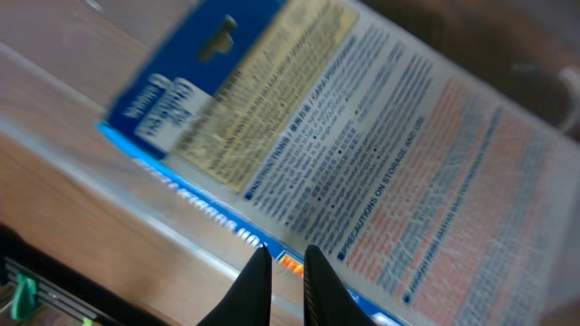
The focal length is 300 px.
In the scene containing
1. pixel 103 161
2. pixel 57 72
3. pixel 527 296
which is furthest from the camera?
pixel 103 161

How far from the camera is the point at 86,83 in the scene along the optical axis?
0.679ft

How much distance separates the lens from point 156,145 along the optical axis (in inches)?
4.08

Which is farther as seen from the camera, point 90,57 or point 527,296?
point 90,57

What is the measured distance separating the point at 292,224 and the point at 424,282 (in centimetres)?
5.2

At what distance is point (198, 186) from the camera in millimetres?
103

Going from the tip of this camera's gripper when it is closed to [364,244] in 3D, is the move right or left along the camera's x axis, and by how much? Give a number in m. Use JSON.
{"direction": "right", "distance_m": 0.028}

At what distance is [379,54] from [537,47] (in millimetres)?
77

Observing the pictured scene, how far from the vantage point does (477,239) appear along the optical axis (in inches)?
4.32

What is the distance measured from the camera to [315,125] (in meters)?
0.111

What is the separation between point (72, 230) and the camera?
11.67 inches

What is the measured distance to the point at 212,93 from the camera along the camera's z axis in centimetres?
11.0

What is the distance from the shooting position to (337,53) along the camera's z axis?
11.6 centimetres

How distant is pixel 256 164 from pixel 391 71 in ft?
0.214

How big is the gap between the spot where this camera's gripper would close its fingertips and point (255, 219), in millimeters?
20

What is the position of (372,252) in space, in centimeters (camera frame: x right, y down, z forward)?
(3.0, 3.2, 10.4)

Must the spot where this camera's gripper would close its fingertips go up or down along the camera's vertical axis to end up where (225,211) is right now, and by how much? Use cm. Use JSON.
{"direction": "up", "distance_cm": 1.7}

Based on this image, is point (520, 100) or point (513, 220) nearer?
point (513, 220)

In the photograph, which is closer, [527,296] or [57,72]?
[527,296]

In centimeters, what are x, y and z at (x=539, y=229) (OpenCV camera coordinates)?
(9.9, 2.7, 11.4)

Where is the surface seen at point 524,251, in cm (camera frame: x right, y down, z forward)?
(9.1, 3.4, 11.1)

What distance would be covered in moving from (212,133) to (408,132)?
0.245 ft

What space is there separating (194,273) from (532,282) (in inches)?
9.84

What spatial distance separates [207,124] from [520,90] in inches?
5.78

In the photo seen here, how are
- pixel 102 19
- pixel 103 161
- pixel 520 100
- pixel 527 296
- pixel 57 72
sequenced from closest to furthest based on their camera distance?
1. pixel 527 296
2. pixel 520 100
3. pixel 102 19
4. pixel 57 72
5. pixel 103 161

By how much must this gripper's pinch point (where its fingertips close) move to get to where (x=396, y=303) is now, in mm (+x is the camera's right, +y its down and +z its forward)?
(38, 15, 7)

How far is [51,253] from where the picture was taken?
13.00 inches
